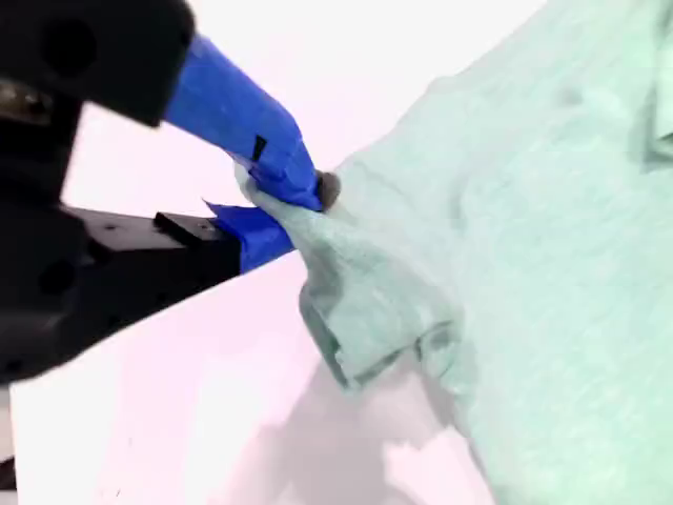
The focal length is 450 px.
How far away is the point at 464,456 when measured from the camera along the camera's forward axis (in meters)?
0.14

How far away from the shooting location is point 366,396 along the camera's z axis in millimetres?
168

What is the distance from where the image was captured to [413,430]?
0.502 feet

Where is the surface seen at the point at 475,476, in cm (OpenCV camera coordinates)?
(3.4, 7.6, 13.6)

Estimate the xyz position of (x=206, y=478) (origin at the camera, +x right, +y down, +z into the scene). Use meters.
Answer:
(-0.069, 0.117, 0.210)

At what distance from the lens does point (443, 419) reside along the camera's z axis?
0.485 ft

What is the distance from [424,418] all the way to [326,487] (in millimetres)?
50

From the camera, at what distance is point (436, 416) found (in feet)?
0.49

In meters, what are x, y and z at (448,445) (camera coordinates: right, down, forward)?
(0.028, 0.070, 0.144)

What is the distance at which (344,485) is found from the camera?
0.16m

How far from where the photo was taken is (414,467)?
5.86 inches

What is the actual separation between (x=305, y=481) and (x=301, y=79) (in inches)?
8.99

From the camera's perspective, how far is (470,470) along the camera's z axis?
0.14 metres

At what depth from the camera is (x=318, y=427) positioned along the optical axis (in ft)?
0.59
